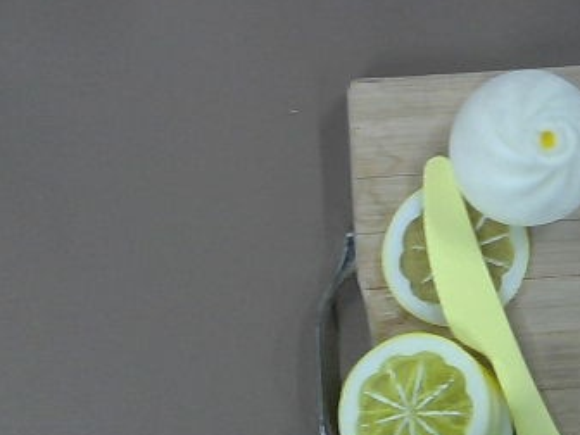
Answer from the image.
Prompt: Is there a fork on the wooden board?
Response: No, no fork is visible.

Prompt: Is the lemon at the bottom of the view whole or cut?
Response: It is cut, with its inside facing up.

Prompt: Now find how far the bun located at <527, 145> is from the yellow knife located at <484, 342>. Measure in millimeters. Format: JSON
Response: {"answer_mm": 81}

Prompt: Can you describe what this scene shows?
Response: A light wooden board with a metal handle sits on a plain grey-brown surface, on the right side of the view. On it are a white swirled bun-like item with a yellow center, lemon pieces and a yellow knife. The left side of the surface is mostly empty.

Prompt: Estimate how far from the lens the yellow knife located at <484, 342> is. Measure in millimeters. Format: JSON
Response: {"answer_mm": 310}

